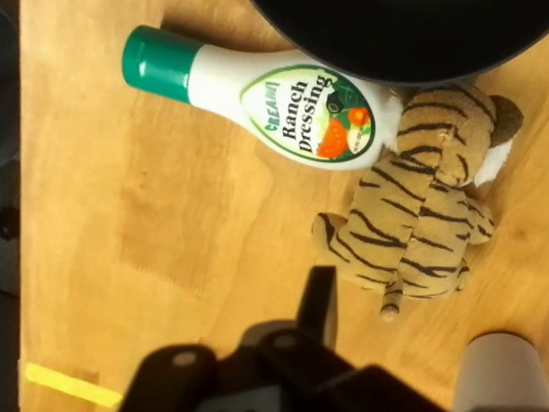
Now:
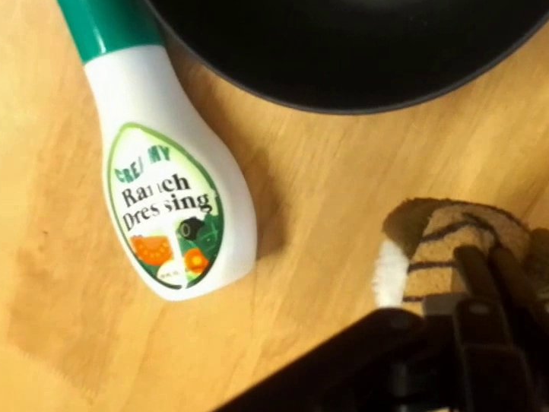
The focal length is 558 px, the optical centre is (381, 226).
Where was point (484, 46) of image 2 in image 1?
[519, 25]
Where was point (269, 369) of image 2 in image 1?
[343, 260]
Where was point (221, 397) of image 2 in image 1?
[305, 283]
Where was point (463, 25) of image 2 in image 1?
out of view
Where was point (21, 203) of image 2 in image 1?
[120, 151]
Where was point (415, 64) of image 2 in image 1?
[461, 33]
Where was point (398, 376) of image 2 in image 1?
on the gripper
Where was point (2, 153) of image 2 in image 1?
[97, 111]
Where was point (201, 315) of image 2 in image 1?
[284, 226]
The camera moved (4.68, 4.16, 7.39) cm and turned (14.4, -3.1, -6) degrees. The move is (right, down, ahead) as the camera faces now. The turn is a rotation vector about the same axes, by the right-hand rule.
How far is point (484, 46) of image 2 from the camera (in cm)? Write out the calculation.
Match in image 1: (519, 25)
Lens distortion: small
Without the rotation = (519, 25) rotated by (-14.4, 3.1, 6) degrees = (556, 187)
Disparity in y = 187 - 46 = 141 px
Pixels from centre = 187 - 226 = -39 px
Depth = (focal length × move down - pixels from centre × move ahead) / disparity = (558 × 4.16 - (-39) × 7.39) / 141 = (2321.28 - (-288.21)) / 141 = 2609.49 / 141 = 18.5 cm
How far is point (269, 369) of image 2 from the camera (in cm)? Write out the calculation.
Match in image 1: (343, 260)
Lens distortion: small
Without the rotation = (343, 260) rotated by (-14.4, 3.1, 6) degrees = (361, 403)
Disparity in x = 361 - 269 = 92 px
Pixels from centre = 361 - 381 = -20 px
Depth = (focal length × move right - pixels from centre × move ahead) / disparity = (558 × 4.68 - (-20) × 7.39) / 92 = (2611.44 - (-147.8)) / 92 = 2759.24 / 92 = 30.0 cm
